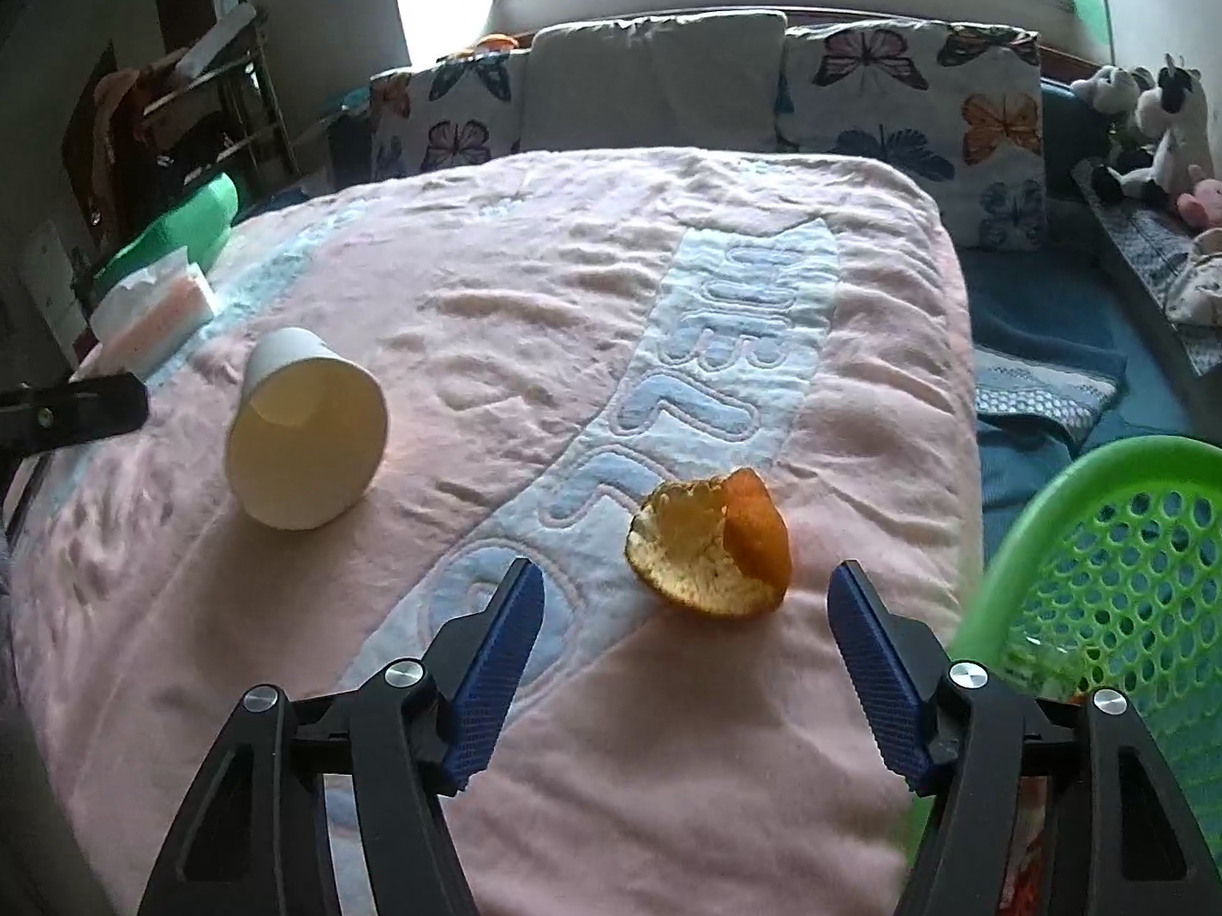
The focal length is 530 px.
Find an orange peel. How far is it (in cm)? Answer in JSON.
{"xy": [711, 553], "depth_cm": 14.2}
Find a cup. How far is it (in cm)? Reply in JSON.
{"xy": [306, 433], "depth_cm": 16.6}
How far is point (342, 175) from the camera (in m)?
1.280
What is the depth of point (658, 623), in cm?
14.8
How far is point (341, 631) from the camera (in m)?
0.149
